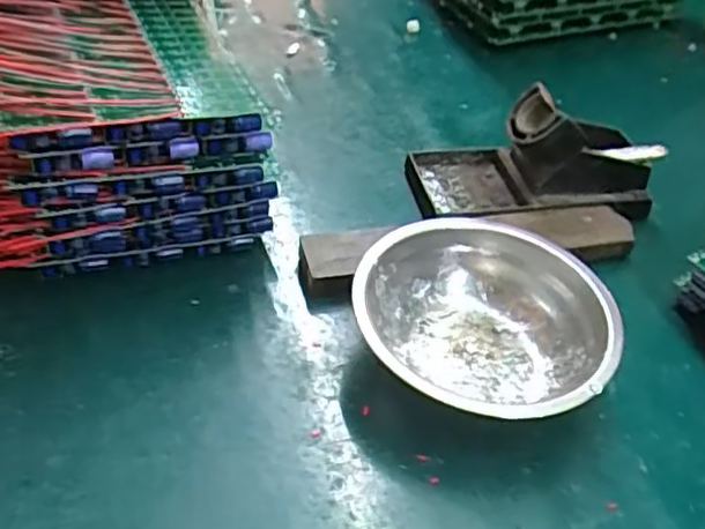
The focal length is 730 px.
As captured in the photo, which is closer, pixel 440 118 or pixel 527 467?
pixel 527 467

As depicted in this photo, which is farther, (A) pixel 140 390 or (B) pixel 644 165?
(B) pixel 644 165

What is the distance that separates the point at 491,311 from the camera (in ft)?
1.32

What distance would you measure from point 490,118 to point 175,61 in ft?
0.87

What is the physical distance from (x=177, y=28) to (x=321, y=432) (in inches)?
9.36

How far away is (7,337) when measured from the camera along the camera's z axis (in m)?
0.36

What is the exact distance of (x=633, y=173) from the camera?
0.47 metres

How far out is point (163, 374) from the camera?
0.35m

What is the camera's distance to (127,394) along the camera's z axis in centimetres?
34.3

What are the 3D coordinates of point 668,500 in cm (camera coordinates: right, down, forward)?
(14.2, 10.7, 33.0)

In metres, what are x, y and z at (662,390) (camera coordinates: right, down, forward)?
(0.159, 0.065, 0.376)

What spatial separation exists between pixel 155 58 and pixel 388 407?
210 mm

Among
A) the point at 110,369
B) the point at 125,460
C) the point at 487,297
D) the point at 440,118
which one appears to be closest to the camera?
the point at 125,460

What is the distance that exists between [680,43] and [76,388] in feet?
2.03

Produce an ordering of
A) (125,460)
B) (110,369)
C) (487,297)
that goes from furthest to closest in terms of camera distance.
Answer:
(487,297) → (110,369) → (125,460)

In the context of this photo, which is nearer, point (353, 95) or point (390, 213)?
point (390, 213)

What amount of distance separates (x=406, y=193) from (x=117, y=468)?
247 mm

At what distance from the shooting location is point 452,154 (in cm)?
49.3

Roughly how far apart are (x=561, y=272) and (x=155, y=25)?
25.9 centimetres

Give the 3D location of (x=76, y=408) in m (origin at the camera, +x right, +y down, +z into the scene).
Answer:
(-0.126, 0.066, 0.335)

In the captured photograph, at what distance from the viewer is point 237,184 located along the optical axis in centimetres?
37.8

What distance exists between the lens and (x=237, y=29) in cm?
63.6

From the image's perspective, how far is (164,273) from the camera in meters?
0.41
